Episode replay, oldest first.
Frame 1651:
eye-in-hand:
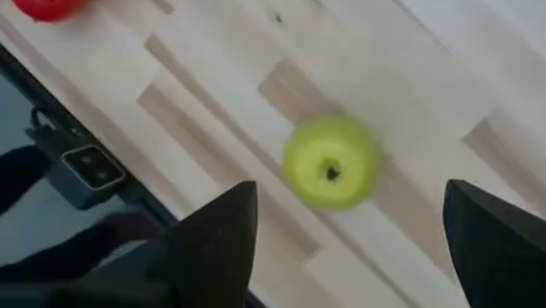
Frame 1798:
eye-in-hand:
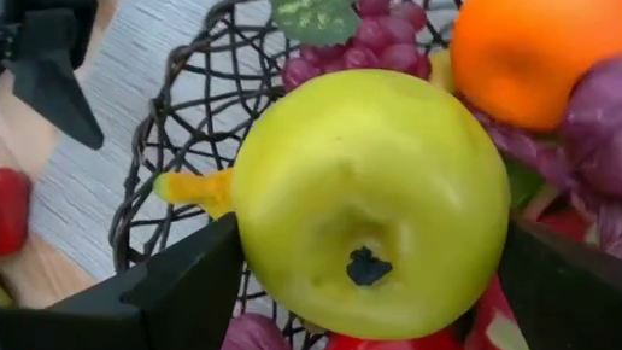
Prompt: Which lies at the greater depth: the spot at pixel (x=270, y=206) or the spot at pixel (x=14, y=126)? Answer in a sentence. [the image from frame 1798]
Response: Seen from the camera, of the spot at pixel (x=270, y=206) and the spot at pixel (x=14, y=126) the further one is the spot at pixel (x=14, y=126).

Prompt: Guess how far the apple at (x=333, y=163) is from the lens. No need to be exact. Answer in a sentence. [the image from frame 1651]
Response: The camera sees the apple at (x=333, y=163) at a depth of 12 inches.

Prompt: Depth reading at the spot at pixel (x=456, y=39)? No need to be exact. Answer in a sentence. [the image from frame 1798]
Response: The estimated depth of the spot at pixel (x=456, y=39) from the camera is 7 inches.

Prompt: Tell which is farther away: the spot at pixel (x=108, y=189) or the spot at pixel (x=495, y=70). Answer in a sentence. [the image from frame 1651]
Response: Between the spot at pixel (x=495, y=70) and the spot at pixel (x=108, y=189), the one that lies farther from the camera is the spot at pixel (x=108, y=189).

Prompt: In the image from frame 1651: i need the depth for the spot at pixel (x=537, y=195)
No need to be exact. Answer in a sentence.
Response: The camera sees the spot at pixel (x=537, y=195) at a depth of 13 inches.

